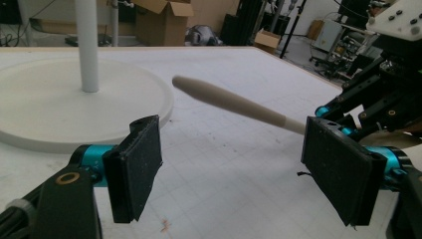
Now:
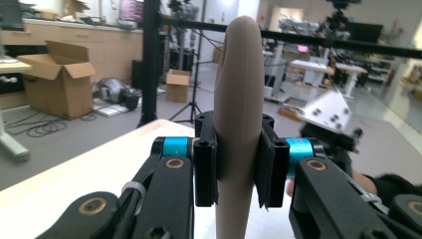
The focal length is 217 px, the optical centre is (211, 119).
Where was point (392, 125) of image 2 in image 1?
out of view
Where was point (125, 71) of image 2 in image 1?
[217, 24]
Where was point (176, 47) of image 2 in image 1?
[273, 7]
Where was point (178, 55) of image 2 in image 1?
[272, 18]
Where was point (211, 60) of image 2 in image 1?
[305, 34]
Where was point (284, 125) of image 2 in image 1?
hidden
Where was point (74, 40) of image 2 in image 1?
out of view
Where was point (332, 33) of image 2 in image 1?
out of view
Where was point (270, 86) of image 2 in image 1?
hidden
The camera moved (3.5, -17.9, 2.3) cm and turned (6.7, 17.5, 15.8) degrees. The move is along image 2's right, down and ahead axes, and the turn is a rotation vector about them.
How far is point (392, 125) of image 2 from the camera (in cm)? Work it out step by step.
In image 1: out of view, so can't triangulate
Depth ≈ 333.2 cm
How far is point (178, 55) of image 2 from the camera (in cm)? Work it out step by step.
In image 1: (272, 18)
Lens distortion: small
With the camera's turn undone = (272, 18) rotated by (-6.7, -17.5, -15.8) degrees = (179, 46)
Shift in y = 46 − 55 = -9 px, too small to triangulate
Depth ≈ 358.7 cm
